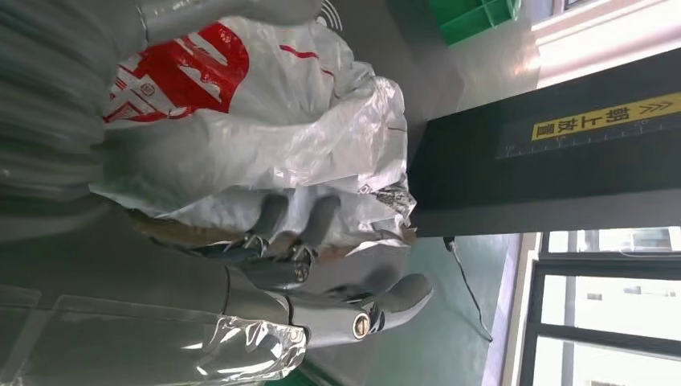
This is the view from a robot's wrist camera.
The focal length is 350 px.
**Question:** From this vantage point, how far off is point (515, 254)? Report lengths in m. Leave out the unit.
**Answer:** 2.42

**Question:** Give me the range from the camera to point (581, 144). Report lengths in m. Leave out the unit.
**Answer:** 0.25

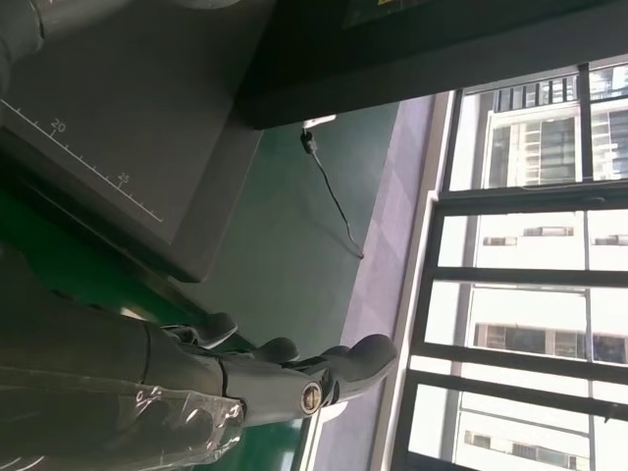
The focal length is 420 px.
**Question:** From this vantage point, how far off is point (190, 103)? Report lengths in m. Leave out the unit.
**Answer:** 0.31

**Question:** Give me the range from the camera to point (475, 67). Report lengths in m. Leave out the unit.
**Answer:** 0.27

